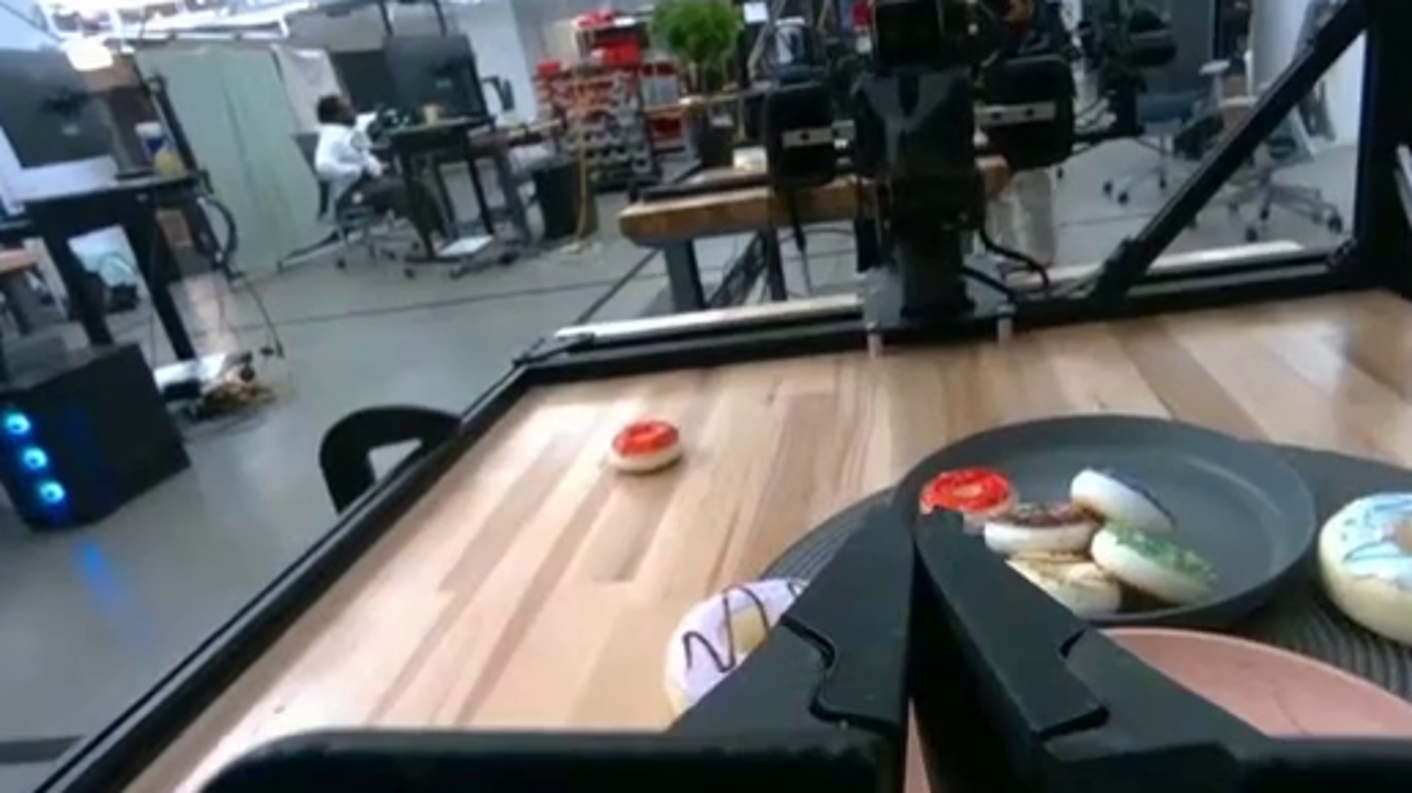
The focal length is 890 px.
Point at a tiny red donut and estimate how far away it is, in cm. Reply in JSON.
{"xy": [970, 490], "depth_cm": 45.6}
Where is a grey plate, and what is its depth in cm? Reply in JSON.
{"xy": [1224, 482], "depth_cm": 45.7}
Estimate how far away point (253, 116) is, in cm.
442.0
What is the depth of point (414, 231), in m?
4.96
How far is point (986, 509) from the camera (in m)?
0.44
